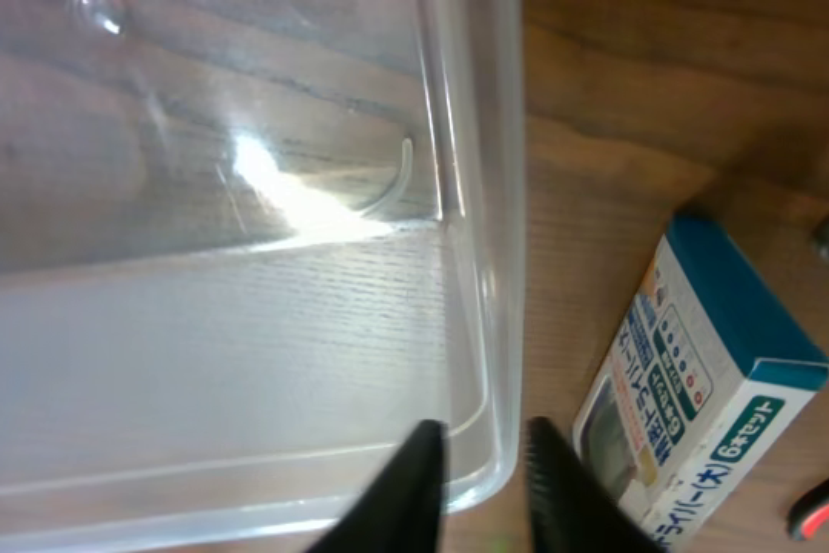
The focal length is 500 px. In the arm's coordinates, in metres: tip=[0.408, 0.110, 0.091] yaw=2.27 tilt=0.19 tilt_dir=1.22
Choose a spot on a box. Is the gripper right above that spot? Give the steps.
Box: at (716, 369)
Where the gripper would land: (452, 213)
Gap right in the picture ≈ 0.070 m
Gap up in the picture ≈ -0.017 m
Picture right, in the arm's axes = (cos(yaw), sin(yaw)) = (cos(2.27), sin(2.27)) = (-0.644, 0.765)
Picture up, in the arm's axes = (-sin(yaw), cos(yaw)) = (-0.765, -0.644)
Move = gap right × picture right + gap up × picture up = 0.070 × (-0.644, 0.765) + (-0.017) × (-0.765, -0.644) = (-0.032, 0.064) m
Goal = tip + move = (0.408, 0.110) + (-0.032, 0.064) = (0.376, 0.174) m
Distance to move = √((-0.032)² + 0.064²) = 0.072 m
Lined up (within 0.02 m)? 0.072 ≥ 0.02, so no
